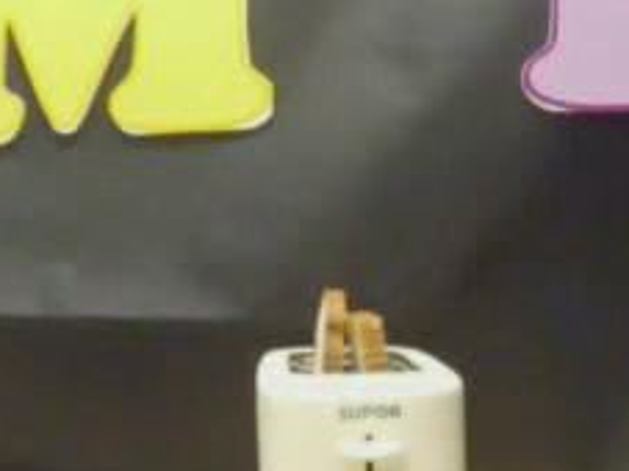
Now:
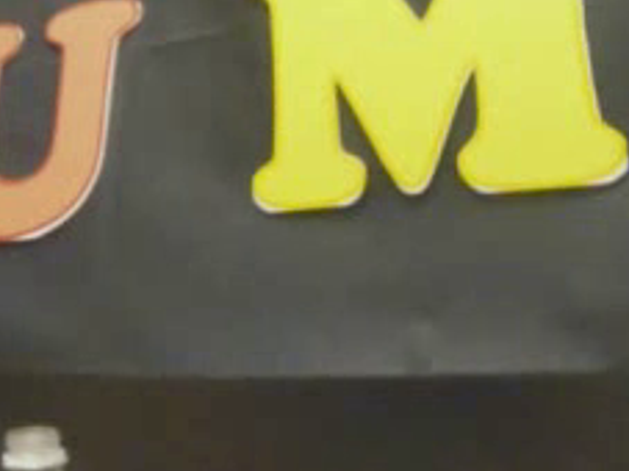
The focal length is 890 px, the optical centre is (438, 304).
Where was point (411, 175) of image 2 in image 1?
[65, 115]
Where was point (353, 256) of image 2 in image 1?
[6, 195]
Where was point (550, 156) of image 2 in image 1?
[197, 100]
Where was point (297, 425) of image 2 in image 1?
out of view
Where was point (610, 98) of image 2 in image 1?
[264, 44]
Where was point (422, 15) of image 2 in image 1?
out of view
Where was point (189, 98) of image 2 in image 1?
out of view
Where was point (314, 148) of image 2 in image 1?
out of view
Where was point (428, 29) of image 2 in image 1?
out of view
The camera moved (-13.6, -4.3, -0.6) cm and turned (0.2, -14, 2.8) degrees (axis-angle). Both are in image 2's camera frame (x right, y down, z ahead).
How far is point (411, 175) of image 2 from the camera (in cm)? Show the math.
In image 1: (65, 115)
Lens distortion: too large to triangulate
Depth ≈ 79.7 cm
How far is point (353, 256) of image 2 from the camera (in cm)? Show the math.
In image 1: (6, 195)
Lens distortion: too large to triangulate
Depth ≈ 80.1 cm
